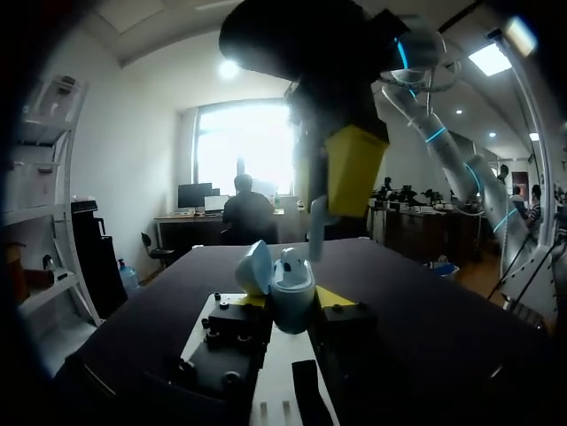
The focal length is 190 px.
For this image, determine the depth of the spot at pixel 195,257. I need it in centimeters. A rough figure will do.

53 centimeters

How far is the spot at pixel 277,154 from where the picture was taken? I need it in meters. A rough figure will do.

2.70 meters

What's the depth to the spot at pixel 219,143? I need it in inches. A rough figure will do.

104 inches

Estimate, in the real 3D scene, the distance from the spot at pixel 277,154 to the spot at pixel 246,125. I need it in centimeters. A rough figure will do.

71 centimeters

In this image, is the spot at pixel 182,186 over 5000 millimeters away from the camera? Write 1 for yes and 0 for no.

0

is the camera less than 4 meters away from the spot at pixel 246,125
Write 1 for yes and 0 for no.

1

